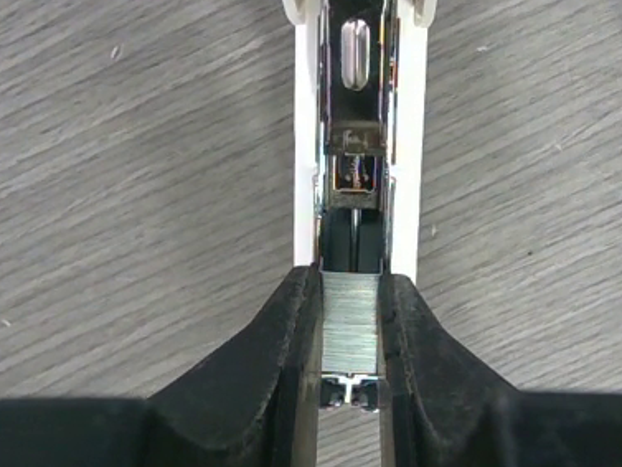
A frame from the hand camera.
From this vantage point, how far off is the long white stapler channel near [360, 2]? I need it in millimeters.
124 mm
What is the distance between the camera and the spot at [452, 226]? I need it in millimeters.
175 mm
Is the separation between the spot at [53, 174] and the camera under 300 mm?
Yes
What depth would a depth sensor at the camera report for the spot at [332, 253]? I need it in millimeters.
151 mm
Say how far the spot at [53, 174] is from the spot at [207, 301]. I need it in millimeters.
50 mm
